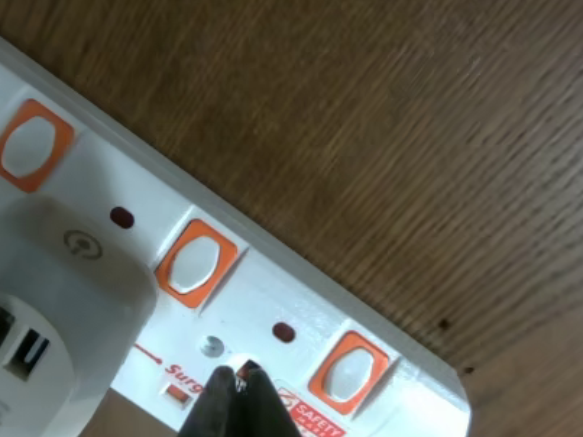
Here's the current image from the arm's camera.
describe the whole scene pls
A white power strip runs diagonally from the left side to the bottom right, with three orange-framed white switches and some red printed text. A pale plug or adapter with slots sits on it at the left, and a dark object pokes in at the bottom edge. The rest of the view is mostly a brown wood-grain surface.
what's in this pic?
A white power strip with orange-framed switches lies on a brown wood-grain surface, with a pale plug or adapter on it at the left.
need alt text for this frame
Close-up of a white power strip with orange-edged switches on dark wood.
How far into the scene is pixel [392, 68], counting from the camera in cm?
About 13.4 centimetres
